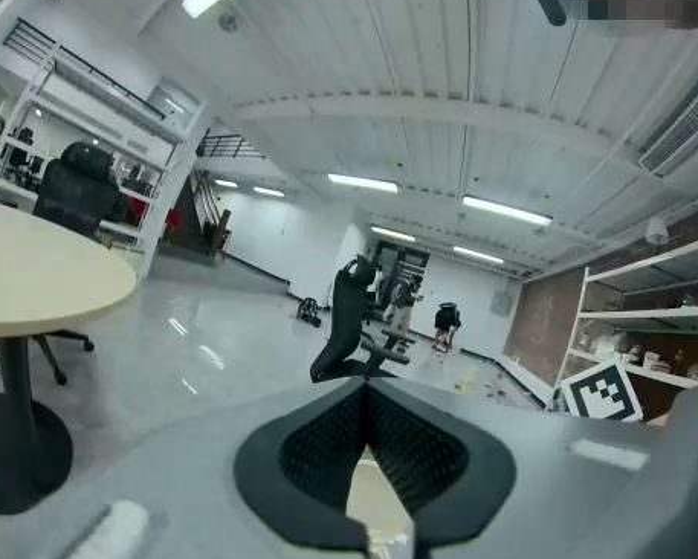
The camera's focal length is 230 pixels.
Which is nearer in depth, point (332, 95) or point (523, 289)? Point (332, 95)
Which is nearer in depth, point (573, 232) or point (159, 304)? Point (159, 304)
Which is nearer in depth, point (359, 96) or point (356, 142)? Point (359, 96)
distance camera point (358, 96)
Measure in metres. ~2.11 meters
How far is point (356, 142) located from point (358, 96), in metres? ~1.02 meters
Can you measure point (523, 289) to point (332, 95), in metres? ~5.81 meters
